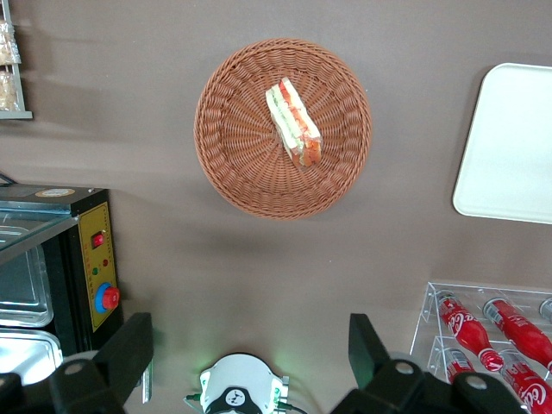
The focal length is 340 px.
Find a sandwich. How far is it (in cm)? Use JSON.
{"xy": [293, 125], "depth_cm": 49.4}
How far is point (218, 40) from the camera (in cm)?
56.3
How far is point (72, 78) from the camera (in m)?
0.59
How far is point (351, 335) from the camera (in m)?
0.14
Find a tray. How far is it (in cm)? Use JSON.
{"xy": [509, 147], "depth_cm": 59.3}
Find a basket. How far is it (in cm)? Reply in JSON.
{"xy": [234, 147], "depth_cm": 60.4}
